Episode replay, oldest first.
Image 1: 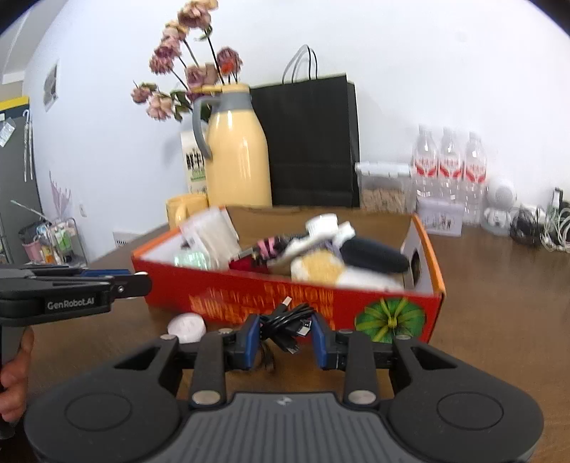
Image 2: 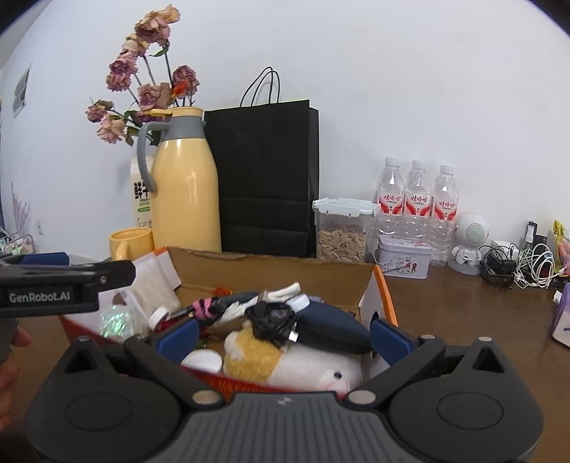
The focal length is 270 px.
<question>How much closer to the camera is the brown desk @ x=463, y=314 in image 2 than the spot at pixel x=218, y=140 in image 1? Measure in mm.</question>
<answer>127 mm</answer>
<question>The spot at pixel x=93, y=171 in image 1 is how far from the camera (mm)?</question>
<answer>1118 mm</answer>
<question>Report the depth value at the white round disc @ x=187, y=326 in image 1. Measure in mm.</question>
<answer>248 mm</answer>
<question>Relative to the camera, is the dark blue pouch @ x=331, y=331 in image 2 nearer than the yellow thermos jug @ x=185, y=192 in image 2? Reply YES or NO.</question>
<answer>YES</answer>
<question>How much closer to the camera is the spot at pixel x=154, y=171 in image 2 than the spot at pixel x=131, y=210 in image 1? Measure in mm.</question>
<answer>664 mm</answer>
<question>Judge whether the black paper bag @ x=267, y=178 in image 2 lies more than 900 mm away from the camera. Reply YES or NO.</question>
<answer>NO</answer>
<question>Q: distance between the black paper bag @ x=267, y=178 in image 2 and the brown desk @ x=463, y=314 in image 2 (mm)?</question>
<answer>443 mm</answer>
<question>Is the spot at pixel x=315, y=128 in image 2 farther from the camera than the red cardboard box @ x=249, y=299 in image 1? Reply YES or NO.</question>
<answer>YES</answer>
